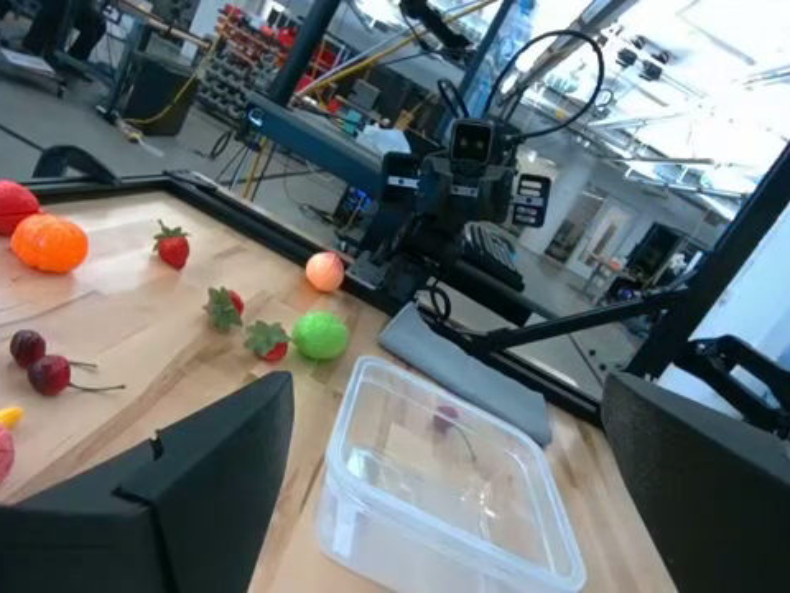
Prompt: Is the gripper to the left of the cherry seen at 48,371 in the image?
Response: no

Prompt: How far in front of the tool tip does the cherry seen at 48,371 sit along the gripper's axis, ignoring sideways offset?
Response: 6.1 inches

